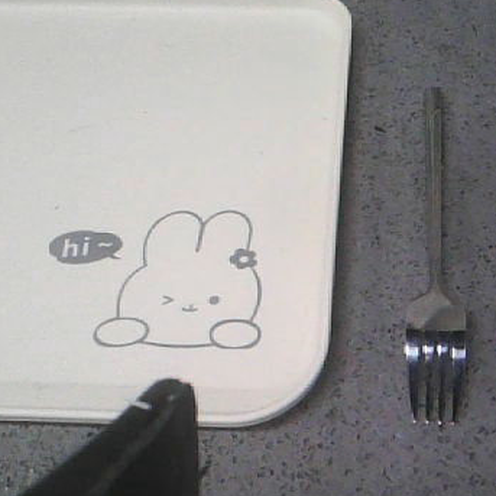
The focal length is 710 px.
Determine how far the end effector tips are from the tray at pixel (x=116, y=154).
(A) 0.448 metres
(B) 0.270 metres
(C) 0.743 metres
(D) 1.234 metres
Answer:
B
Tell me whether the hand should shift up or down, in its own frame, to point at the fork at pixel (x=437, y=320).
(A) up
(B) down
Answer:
B
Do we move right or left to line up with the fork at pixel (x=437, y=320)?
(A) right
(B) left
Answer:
A
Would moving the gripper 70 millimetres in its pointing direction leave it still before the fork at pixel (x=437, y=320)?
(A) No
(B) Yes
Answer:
B
